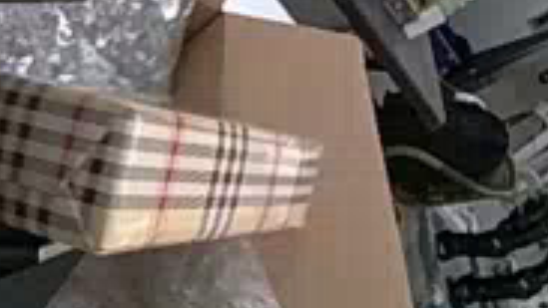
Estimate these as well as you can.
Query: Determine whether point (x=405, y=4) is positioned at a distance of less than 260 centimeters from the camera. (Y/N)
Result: Y
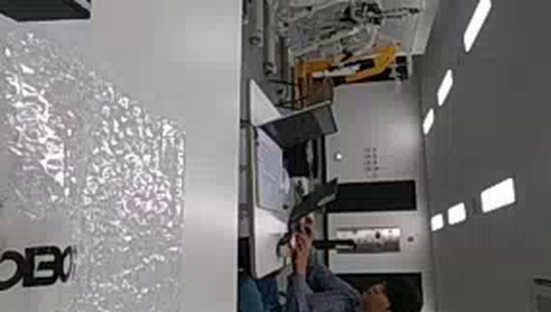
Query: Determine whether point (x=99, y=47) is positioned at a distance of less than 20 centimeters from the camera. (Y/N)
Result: N
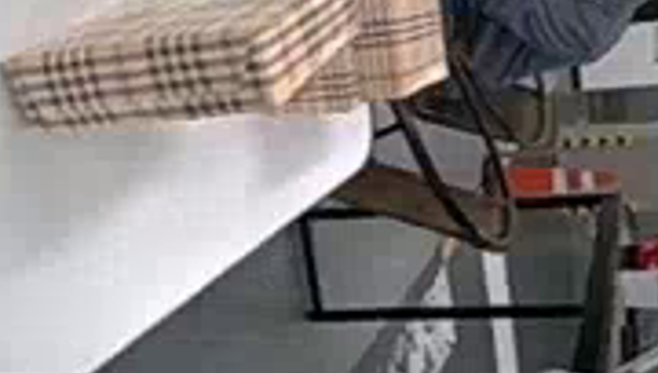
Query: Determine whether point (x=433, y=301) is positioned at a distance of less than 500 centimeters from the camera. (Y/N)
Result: Y
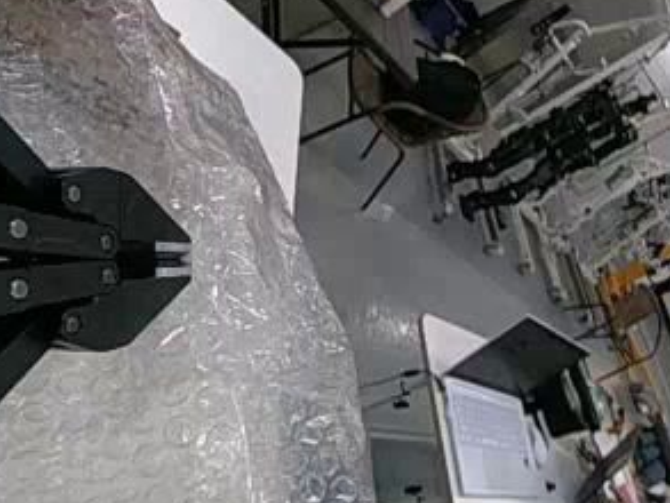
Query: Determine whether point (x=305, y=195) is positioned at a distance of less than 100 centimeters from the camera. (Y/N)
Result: N
